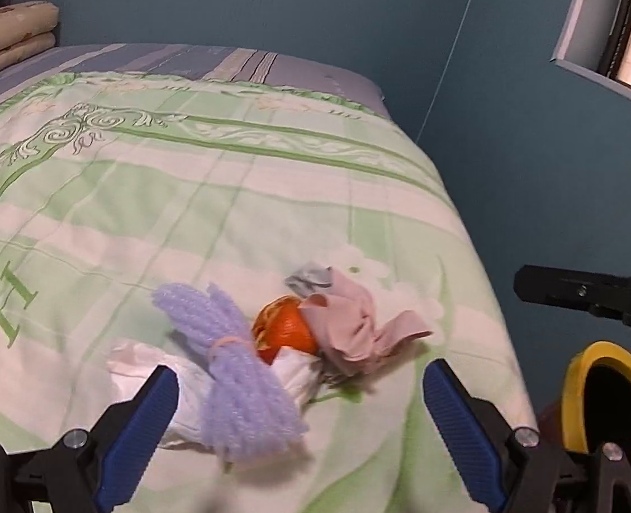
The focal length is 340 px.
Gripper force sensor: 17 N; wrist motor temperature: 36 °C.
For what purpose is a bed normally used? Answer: A bed is normally used for sleeping or resting.
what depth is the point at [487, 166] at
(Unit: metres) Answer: ~1.022 m
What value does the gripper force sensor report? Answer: 17 N
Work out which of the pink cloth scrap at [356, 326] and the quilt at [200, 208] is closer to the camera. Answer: the pink cloth scrap
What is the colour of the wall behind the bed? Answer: Dark greyish blue
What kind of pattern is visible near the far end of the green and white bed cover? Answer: Ornate scrollwork
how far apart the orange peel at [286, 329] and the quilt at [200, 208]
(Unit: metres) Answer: ~0.202 m
